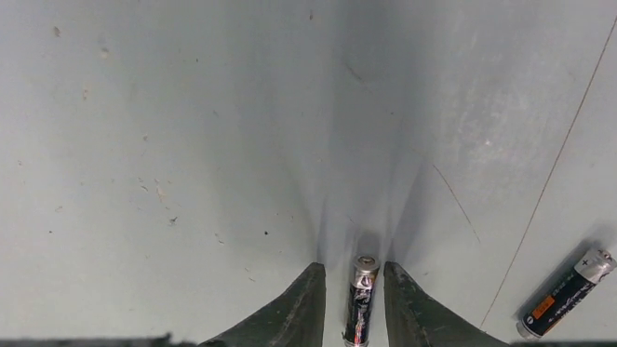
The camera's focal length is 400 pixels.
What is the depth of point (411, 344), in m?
0.076
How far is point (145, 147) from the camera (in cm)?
13.3
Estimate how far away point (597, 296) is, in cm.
14.8
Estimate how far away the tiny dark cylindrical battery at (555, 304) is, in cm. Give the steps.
Physical size ~ 4.4 cm
Edge pixels: (522, 336), (608, 253)
Size in the image = sqrt((608 - 522)**2 + (336 - 253)**2) = 120 px
Distance = focal length * physical size / size in the image = 400 * 4.4 / 120 = 14.7 cm
